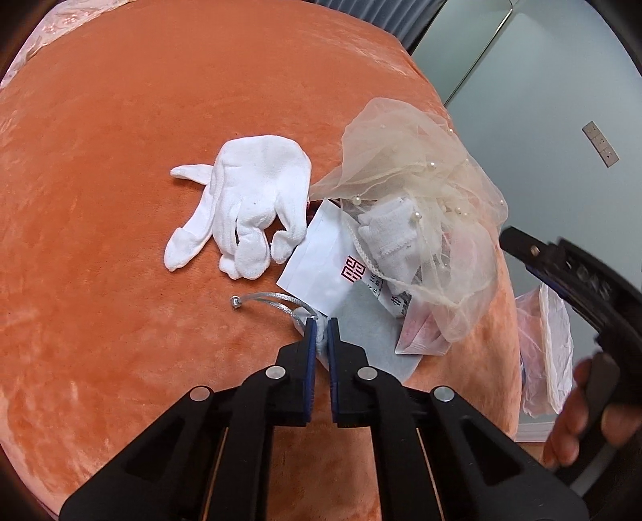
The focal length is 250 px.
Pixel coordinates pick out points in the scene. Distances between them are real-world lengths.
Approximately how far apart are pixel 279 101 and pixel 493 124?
160.7cm

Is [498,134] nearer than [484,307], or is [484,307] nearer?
[484,307]

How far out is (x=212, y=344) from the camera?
5.23 inches

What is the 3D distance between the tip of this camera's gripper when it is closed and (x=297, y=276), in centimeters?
3.2

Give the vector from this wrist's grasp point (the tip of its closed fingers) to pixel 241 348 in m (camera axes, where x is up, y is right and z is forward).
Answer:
(-0.019, -0.049, 0.008)

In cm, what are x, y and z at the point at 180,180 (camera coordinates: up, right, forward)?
(6.3, -11.1, 16.4)

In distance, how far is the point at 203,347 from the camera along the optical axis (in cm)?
13.0

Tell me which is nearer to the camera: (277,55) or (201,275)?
(201,275)

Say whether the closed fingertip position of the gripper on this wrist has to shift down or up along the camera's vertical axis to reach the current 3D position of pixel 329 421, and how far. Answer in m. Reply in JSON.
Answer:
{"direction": "down", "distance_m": 0.070}

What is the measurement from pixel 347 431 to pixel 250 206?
16.2cm

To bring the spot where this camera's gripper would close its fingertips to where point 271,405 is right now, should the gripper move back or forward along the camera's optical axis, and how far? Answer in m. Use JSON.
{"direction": "back", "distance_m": 0.062}

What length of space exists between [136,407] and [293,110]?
31.0 cm

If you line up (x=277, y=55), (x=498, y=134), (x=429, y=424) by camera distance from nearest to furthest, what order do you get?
(x=429, y=424) → (x=277, y=55) → (x=498, y=134)

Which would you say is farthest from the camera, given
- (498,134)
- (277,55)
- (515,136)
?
(498,134)

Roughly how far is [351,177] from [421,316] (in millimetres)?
97

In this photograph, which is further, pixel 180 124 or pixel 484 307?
pixel 180 124

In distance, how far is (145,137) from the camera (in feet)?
0.542

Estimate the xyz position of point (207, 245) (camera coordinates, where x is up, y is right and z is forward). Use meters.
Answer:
(0.010, -0.078, 0.155)

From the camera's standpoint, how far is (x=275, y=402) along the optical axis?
70 mm

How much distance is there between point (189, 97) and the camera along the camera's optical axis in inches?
7.95

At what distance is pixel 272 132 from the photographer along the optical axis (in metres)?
0.220

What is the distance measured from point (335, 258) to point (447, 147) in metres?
0.140

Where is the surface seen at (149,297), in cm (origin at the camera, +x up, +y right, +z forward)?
(-2.3, -10.9, 12.7)

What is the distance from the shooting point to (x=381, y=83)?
0.382m

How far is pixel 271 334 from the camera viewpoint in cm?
14.9

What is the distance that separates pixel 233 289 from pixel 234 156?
9.2 centimetres

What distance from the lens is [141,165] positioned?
6.10 inches
